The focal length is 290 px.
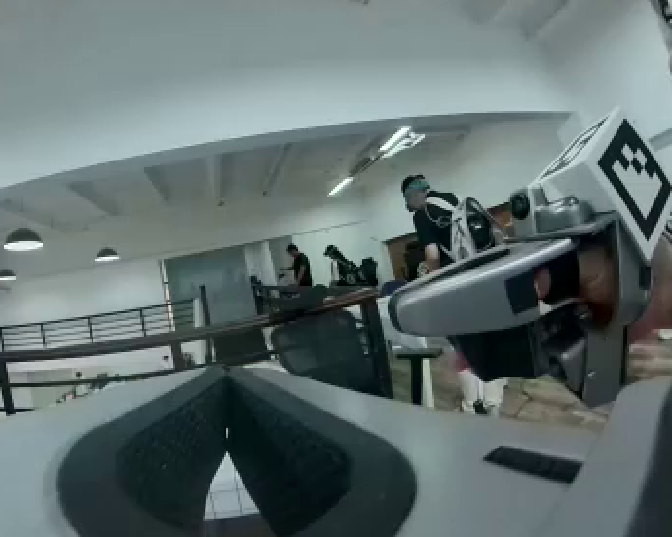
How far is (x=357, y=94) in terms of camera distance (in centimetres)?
222.9

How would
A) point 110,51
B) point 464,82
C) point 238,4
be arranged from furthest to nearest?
point 464,82 → point 238,4 → point 110,51

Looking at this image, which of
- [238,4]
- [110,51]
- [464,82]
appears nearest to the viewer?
[110,51]

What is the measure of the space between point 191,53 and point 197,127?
0.62m

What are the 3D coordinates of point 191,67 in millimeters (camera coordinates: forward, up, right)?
(1635, 1469, -940)

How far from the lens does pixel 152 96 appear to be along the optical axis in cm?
154.1

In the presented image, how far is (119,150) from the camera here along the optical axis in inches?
58.73

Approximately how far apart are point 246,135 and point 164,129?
0.59 metres

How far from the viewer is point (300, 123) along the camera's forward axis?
2031 millimetres

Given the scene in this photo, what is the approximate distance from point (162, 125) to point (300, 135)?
1.04m

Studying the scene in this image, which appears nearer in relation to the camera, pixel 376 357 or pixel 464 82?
pixel 376 357

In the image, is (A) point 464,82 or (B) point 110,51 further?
(A) point 464,82

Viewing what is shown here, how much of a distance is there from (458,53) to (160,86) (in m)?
2.97

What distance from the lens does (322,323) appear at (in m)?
1.46

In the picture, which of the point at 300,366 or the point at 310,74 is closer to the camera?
the point at 300,366

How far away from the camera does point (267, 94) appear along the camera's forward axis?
1.91 metres

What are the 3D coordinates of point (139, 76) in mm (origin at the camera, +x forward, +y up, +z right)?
(1467, 1368, -1291)

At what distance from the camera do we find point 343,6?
7.056ft

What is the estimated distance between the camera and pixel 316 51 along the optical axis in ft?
6.75

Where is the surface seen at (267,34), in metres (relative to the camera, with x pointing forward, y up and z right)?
(1.863, 1.842, -0.398)

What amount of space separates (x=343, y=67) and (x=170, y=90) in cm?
142.7

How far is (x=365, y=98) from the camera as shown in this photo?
2259 millimetres

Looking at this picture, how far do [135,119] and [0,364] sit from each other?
1953 mm
